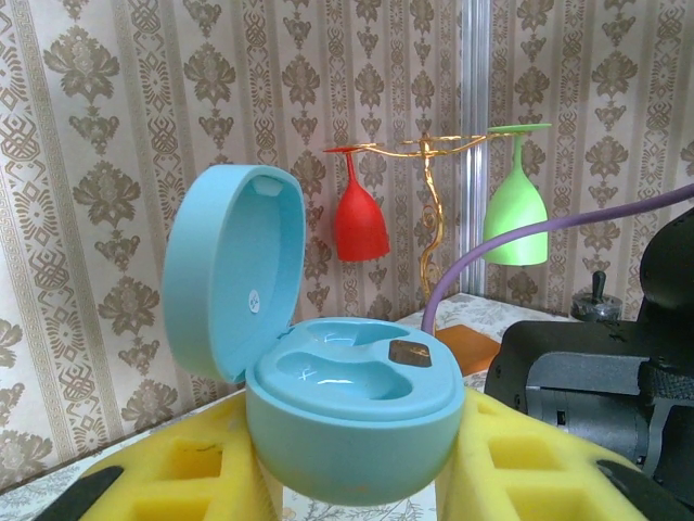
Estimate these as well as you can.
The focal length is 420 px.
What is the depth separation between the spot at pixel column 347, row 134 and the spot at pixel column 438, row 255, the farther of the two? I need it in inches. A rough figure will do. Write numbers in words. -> nine inches
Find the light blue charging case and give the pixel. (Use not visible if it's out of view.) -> column 347, row 418
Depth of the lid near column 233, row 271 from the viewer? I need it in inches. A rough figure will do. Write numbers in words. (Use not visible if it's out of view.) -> three inches
